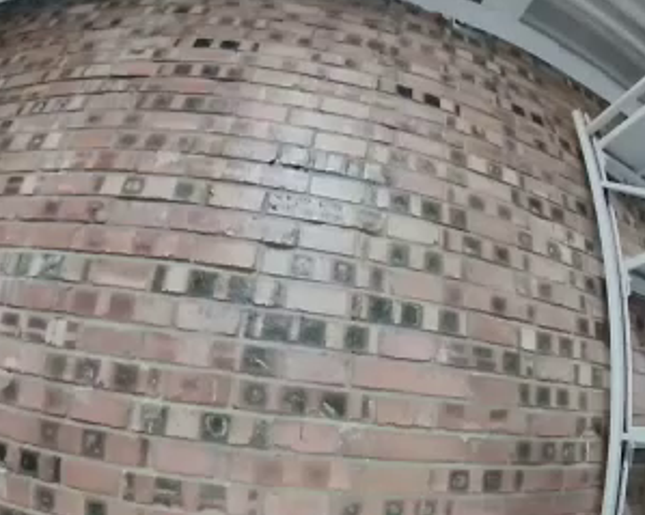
Question: distance from camera to point x=119, y=289? Measure in meters. Answer in JSON.
Answer: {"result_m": 0.548}

Question: Could you check which is nearer to the camera, point x=270, y=447 or point x=559, y=423? Answer in JSON.
Answer: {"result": "point x=270, y=447"}

Question: closer to camera: point x=285, y=195 or point x=126, y=285? Answer in JSON.
Answer: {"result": "point x=126, y=285"}

Question: Tell me which of point x=551, y=253 and point x=48, y=449 sits nearer to the lens. Answer in JSON.
Answer: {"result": "point x=48, y=449"}

Question: how far apart point x=48, y=449 and point x=126, y=285
Measure in meters. Answer in JSON.
Answer: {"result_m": 0.329}

